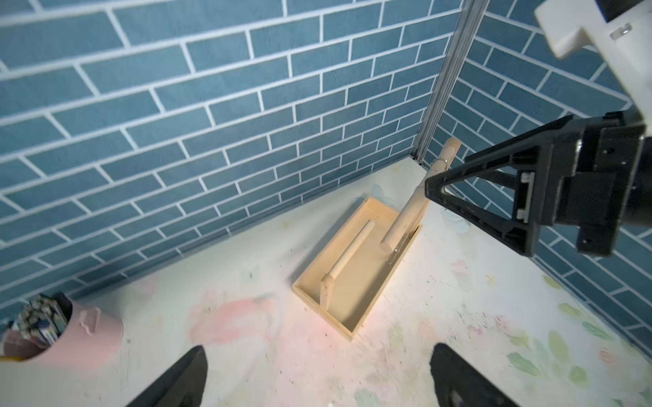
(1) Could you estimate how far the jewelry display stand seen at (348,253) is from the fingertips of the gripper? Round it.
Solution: 29 cm
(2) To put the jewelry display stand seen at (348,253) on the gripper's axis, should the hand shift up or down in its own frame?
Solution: down
